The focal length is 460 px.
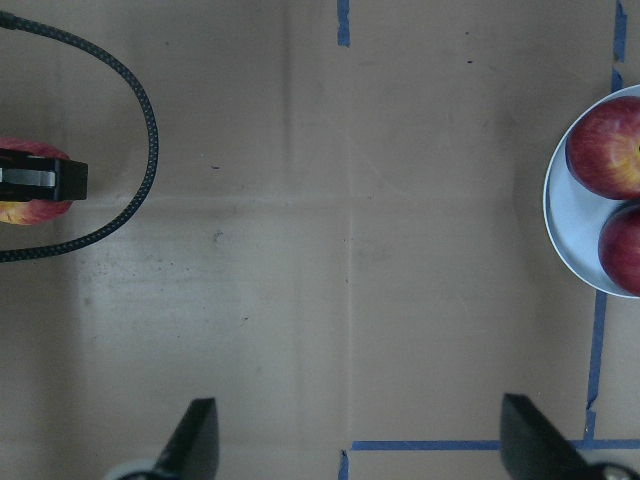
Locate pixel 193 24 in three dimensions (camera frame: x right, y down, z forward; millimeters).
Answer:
(-109, -185, 394)

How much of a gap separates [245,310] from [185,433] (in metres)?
0.312

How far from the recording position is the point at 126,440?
1.494 feet

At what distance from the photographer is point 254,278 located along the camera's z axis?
1.405 feet

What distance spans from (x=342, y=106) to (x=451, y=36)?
10.8 cm

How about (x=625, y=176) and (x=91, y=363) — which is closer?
(x=625, y=176)

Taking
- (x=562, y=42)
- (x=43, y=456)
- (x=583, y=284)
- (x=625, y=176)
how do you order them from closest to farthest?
(x=625, y=176), (x=562, y=42), (x=583, y=284), (x=43, y=456)

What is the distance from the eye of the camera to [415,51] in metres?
0.395

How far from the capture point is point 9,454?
45.9 centimetres

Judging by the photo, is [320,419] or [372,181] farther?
[320,419]

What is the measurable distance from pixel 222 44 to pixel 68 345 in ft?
1.027

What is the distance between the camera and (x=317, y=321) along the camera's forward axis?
1.423 feet

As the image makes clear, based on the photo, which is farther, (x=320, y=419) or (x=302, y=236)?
(x=320, y=419)

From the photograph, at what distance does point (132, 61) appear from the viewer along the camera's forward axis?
1.313 feet

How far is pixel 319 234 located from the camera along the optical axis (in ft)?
1.381

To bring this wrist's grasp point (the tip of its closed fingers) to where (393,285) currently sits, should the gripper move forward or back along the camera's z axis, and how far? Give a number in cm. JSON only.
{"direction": "forward", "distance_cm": 26.7}

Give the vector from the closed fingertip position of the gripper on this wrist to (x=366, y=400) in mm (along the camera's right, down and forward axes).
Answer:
(31, 95, 285)

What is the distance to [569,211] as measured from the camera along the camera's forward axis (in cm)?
40.6

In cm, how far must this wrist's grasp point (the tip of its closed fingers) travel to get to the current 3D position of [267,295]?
27.7

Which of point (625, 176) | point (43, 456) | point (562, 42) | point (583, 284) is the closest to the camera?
point (625, 176)

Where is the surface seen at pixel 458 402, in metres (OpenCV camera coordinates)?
(0.131, 0.154, 0.444)

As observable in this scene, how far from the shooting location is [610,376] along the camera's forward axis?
43.7 cm

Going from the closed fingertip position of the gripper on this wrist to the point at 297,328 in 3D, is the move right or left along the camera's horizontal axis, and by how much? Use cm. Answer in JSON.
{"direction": "left", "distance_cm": 3.4}

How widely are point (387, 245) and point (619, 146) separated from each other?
0.633 feet

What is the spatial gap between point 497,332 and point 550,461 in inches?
13.39

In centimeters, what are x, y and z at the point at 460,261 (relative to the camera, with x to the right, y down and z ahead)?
(12.7, 1.8, 42.3)

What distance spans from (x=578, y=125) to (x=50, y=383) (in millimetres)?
524
